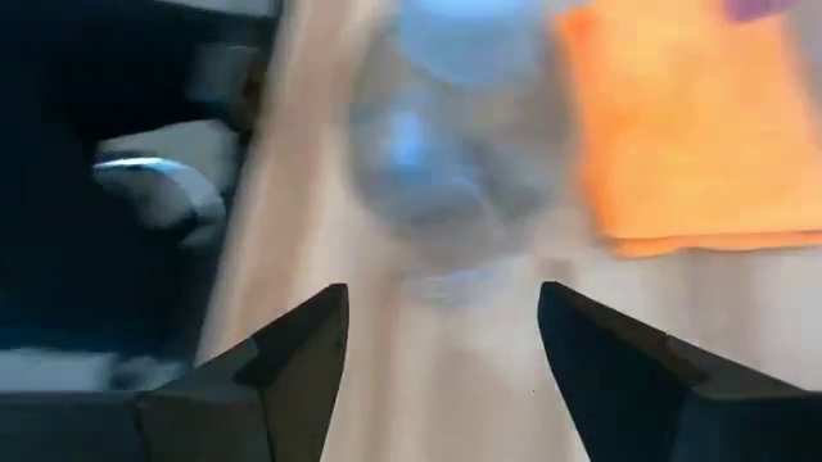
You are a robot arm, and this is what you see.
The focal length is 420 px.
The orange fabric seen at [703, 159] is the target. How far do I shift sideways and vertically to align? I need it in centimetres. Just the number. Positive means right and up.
(18.8, 0.4)
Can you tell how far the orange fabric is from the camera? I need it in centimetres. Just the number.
27.8
